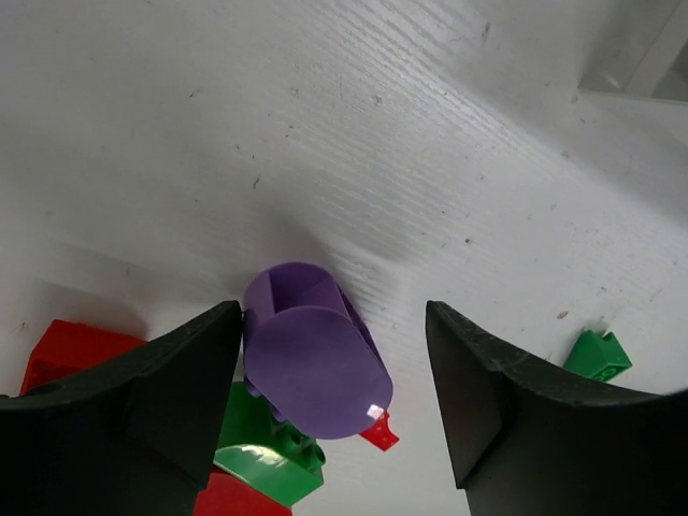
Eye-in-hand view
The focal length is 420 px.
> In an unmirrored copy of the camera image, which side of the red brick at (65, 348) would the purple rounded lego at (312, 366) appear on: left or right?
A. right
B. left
A
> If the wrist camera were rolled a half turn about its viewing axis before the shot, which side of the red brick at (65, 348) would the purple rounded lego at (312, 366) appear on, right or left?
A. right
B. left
B
